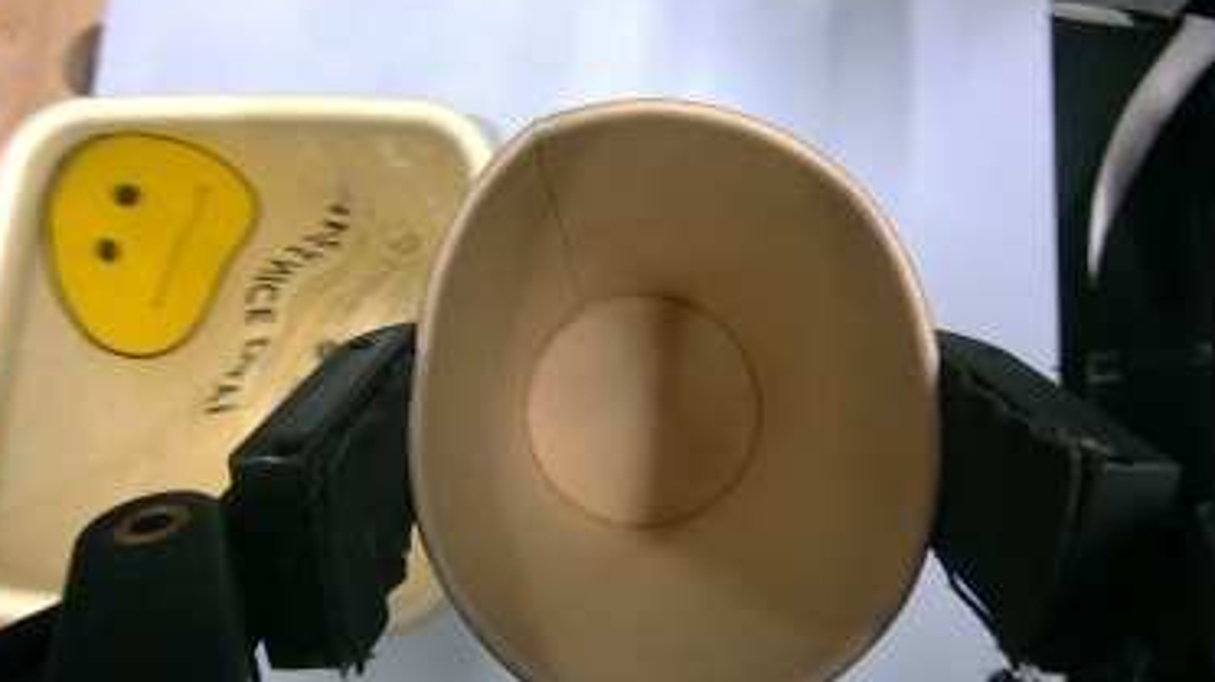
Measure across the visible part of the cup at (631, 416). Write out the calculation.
Real span ≈ 6.3 cm
Edge pixels: (413, 416), (935, 416)
Apparent span = 935 - 413 = 522 px
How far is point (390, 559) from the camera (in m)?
0.08
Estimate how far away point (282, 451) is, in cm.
6.8
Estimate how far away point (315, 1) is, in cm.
38.3
